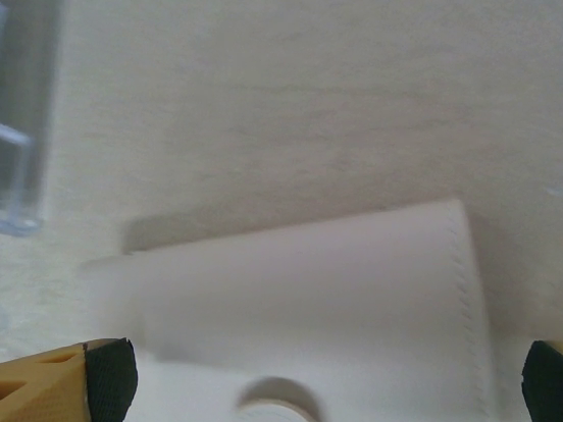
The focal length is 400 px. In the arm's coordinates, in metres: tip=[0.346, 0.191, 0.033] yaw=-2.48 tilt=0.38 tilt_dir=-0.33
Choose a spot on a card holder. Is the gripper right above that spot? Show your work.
Card holder: pixel (337, 287)
Going straight down, the gripper lands at: (338, 334)
Gap right in the picture ~ 0.000 m
Gap up in the picture ~ 0.013 m
Picture right, in the arm's axes = (cos(yaw), sin(yaw)) = (cos(-2.48), sin(-2.48)) = (-0.789, -0.614)
Picture up, in the arm's axes = (-sin(yaw), cos(yaw)) = (0.614, -0.789)
Move = gap right * picture right + gap up * picture up = 0.000 * (-0.789, -0.614) + 0.013 * (0.614, -0.789) = (0.008, -0.010) m
Target = tip + move = (0.346, 0.191) + (0.008, -0.010) = (0.354, 0.181) m
Distance to move = sqrt(0.008**2 + (-0.010)**2) = 0.013 m
Lined up (within 0.02 m)? 0.013 < 0.02, so yes
